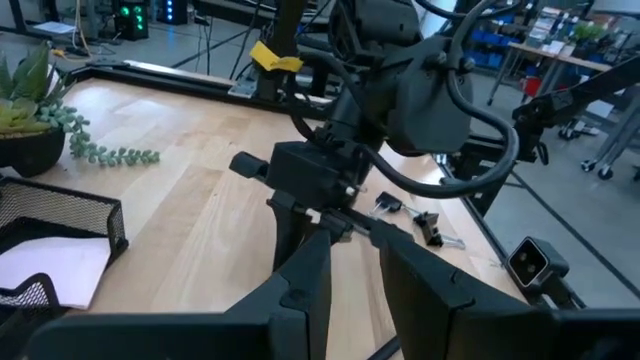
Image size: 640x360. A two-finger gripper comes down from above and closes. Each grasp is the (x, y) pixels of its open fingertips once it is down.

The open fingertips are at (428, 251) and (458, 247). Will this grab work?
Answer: No

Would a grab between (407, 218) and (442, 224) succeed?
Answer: Yes

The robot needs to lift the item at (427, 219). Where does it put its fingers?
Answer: [[413, 233], [442, 230]]

